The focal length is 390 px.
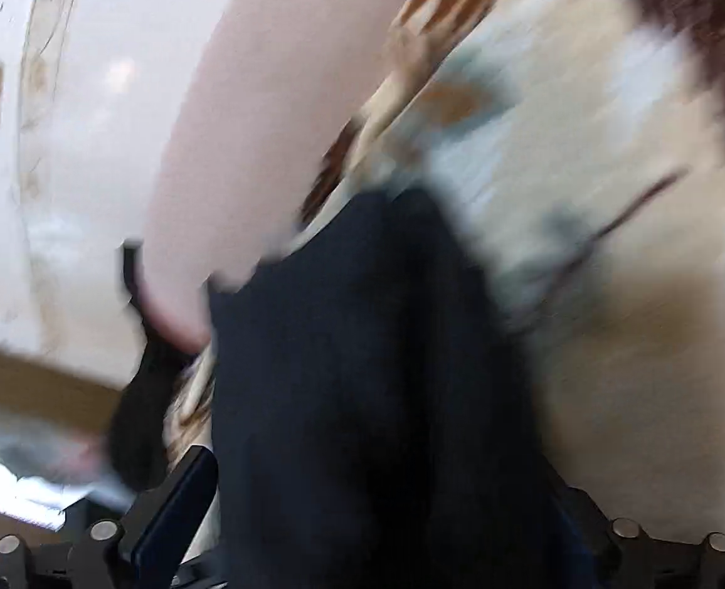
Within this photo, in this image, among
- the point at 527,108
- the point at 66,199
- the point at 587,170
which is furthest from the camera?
the point at 66,199

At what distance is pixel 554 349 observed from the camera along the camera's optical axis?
5.19 inches

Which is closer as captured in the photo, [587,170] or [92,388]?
[587,170]

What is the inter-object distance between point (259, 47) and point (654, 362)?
0.373 metres

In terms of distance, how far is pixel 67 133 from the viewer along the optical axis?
0.509 m

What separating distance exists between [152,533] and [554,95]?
0.799ft

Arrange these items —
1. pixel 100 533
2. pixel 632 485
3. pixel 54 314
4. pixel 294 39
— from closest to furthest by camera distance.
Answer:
1. pixel 100 533
2. pixel 632 485
3. pixel 294 39
4. pixel 54 314

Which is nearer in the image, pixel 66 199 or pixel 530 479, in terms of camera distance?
pixel 530 479

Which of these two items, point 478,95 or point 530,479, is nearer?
point 530,479

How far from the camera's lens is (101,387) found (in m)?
1.006

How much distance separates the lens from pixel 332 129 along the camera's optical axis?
32.8 centimetres

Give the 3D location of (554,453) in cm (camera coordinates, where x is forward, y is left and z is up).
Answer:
(11.4, -6.8, -5.4)

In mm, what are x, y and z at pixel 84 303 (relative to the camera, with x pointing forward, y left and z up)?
(821, 727, -3)

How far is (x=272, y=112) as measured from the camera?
1.094ft

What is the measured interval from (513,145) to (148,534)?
0.741ft

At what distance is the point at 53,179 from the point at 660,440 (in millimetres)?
904

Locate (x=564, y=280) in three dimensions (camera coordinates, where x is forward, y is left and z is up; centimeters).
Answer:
(13.8, -8.0, 0.7)

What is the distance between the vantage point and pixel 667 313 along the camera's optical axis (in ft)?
0.313

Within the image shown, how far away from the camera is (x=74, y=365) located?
0.981m

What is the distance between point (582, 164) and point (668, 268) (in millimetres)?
66

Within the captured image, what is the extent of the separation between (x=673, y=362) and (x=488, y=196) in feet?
0.429

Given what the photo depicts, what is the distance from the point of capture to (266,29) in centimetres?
28.5

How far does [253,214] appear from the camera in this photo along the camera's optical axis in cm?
40.8
